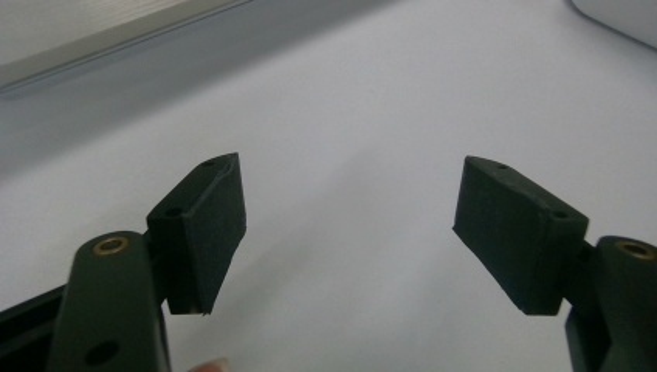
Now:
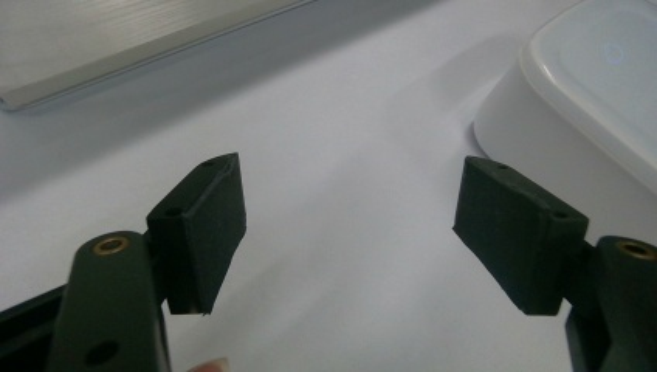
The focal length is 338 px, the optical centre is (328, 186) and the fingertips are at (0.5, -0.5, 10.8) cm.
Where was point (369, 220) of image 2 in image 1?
[373, 217]
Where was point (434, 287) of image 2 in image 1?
[438, 284]
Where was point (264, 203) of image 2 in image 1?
[264, 200]
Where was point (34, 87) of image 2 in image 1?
[9, 69]
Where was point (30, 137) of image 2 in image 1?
[7, 121]
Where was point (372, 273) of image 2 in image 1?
[374, 270]
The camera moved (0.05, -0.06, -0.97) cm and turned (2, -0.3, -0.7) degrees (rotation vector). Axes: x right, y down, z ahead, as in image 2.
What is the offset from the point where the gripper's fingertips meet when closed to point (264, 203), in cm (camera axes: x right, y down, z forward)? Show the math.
In image 1: (264, 200)
Lens distortion: small
Without the rotation = (264, 200) rotated by (-2, 0.3, 0.7) degrees = (265, 211)
Parallax in y = 211 - 203 = 8 px, too small to triangulate
Estimated depth: about 16.5 cm
Right of the camera = (x - centre x) * depth / focal length = (264 - 328) * 16.5 / 338 = -3.1 cm
Down from the camera = (y - centre y) * depth / focal length = (203 - 186) * 16.5 / 338 = 0.8 cm
Offset = (right, down, depth) - fingertips = (-3.1, 0.8, 16.5) - (0.5, -0.5, 10.8) = (-3.6, 1.3, 5.7) cm
Between the fingers? no
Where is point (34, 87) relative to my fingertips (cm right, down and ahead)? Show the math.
In image 1: (9, 69)
Lens distortion: small
Without the rotation = (9, 69) rotated by (-2, 0.3, 0.7) degrees = (17, 79)
Parallax in x = 17 - 34 = -17 px
Pixels from centre = 17 - 328 = -311 px
Depth = (focal length * move right - pixels from centre * move ahead) / parallax = (338 * 0.05 - (-311) * (-0.97)) / (-17) = (16.9 - 301.67) / (-17) = -284.77 / (-17) = 16.8 cm
Right of the camera: about -14.8 cm
Down from the camera: about -5.0 cm
Offset = (right, down, depth) - fingertips = (-14.8, -5.0, 16.8) - (0.5, -0.5, 10.8) = (-15.3, -4.5, 6.0) cm
Between the fingers? no
